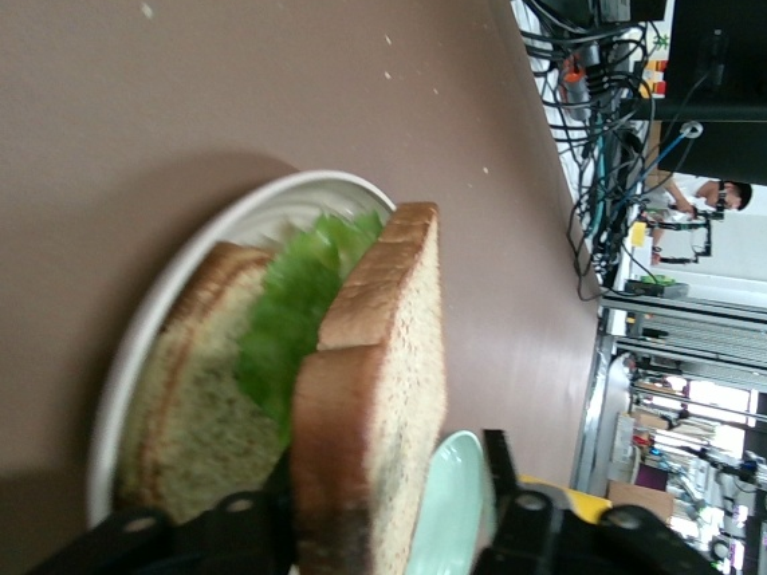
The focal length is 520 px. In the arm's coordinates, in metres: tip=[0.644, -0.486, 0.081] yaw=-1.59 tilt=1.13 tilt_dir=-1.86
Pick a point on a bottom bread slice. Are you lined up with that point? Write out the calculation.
Bottom bread slice: at (188, 388)
Going straight down, the gripper lands at: (261, 409)
Gap right in the image ≈ -0.022 m
Gap up in the image ≈ 0.022 m
Image right, in the arm's axes = (cos(yaw), sin(yaw)) = (cos(-1.59), sin(-1.59)) = (-0.019, -1.000)
Image up, in the arm's axes = (-sin(yaw), cos(yaw)) = (1.000, -0.019)
Move = gap right × image right + gap up × image up = -0.022 × (-0.019, -1.000) + 0.022 × (1.000, -0.019) = (0.022, 0.022) m
Goal = tip + move = (0.644, -0.486) + (0.022, 0.022) = (0.666, -0.464) m
Length of the move = √(0.022² + 0.022²) = 0.031 m
Lined up (within 0.02 m)? 0.031 ≥ 0.02, so no
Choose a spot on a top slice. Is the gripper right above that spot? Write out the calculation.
Top slice: at (382, 374)
Going straight down, the gripper lands at: (261, 409)
Gap right in the image ≈ -0.029 m, after correcting for the viewing angle (in raw pixels, the point is right of the landing spot)
Gap up in the image ≈ 0.049 m
Image right, in the arm's axes = (cos(yaw), sin(yaw)) = (cos(-1.59), sin(-1.59)) = (-0.019, -1.000)
Image up, in the arm's axes = (-sin(yaw), cos(yaw)) = (1.000, -0.019)
Move = gap right × image right + gap up × image up = -0.029 × (-0.019, -1.000) + 0.049 × (1.000, -0.019) = (0.050, 0.028) m
Goal = tip + move = (0.644, -0.486) + (0.050, 0.028) = (0.694, -0.458) m
Length of the move = √(0.050² + 0.028²) = 0.057 m
Lined up (within 0.02 m)? 0.057 ≥ 0.02, so no
